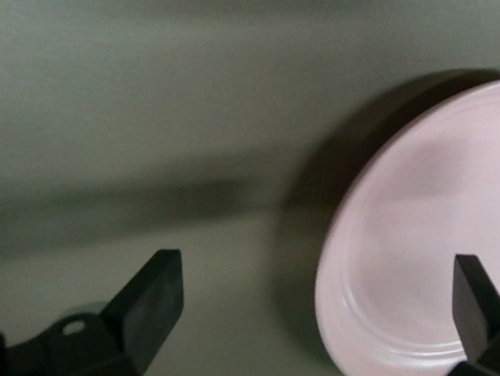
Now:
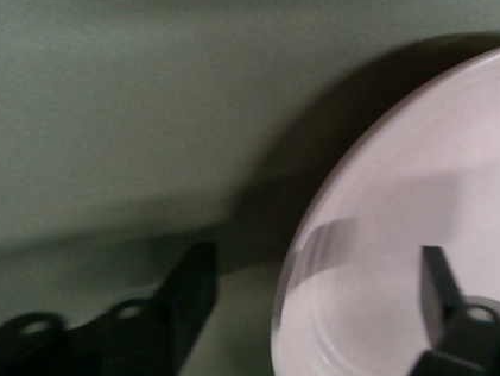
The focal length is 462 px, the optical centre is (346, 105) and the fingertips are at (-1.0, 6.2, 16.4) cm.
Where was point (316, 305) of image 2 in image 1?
[345, 267]
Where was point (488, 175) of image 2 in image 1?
[481, 176]
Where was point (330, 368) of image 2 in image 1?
[352, 319]
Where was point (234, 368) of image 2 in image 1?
[275, 303]
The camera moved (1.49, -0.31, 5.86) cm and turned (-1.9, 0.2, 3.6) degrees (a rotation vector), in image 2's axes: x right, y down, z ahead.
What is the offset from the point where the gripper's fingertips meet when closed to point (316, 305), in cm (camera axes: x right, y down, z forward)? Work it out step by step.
Same point in image 1: (345, 267)
Lens distortion: small
Without the rotation = (345, 267) rotated by (1.9, -0.2, -3.6) degrees = (353, 250)
Parallax in y = 250 − 305 = -55 px
Pixels from centre = 250 − 105 = 145 px
Depth = (focal length × move down − pixels from centre × move ahead) / parallax = (462 × (-0.31) − 145 × 5.86) / (-55) = (-143.22 − 849.7) / (-55) = -992.92 / (-55) = 18.1 cm
Right of the camera = (x − centre x) × depth / focal length = (316 − 346) × 18.1 / 462 = -1.2 cm
Down from the camera = (y − centre y) × depth / focal length = (305 − 105) × 18.1 / 462 = 7.8 cm
From the fingertips = (right, down, depth) − fingertips = (-1.2, 7.8, 18.1) − (-1.0, 6.2, 16.4) = (-0.2, 1.6, 1.7) cm
Between the fingers? no
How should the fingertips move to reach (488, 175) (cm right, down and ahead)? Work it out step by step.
Same point in image 1: (481, 176)
Lens distortion: small
Without the rotation = (481, 176) rotated by (1.9, -0.2, -3.6) degrees = (482, 152)
Parallax in y = 152 − 175 = -23 px
Pixels from centre = 152 − 105 = 47 px
Depth = (focal length × move down − pixels from centre × move ahead) / parallax = (462 × (-0.31) − 47 × 5.86) / (-23) = (-143.22 − 275.42) / (-23) = -418.64 / (-23) = 18.2 cm
Right of the camera = (x − centre x) × depth / focal length = (488 − 346) × 18.2 / 462 = 5.6 cm
Down from the camera = (y − centre y) × depth / focal length = (175 − 105) × 18.2 / 462 = 2.8 cm
From the fingertips = (right, down, depth) − fingertips = (5.6, 2.8, 18.2) − (-1.0, 6.2, 16.4) = (6.6, -3.4, 1.8) cm
Between the fingers? no
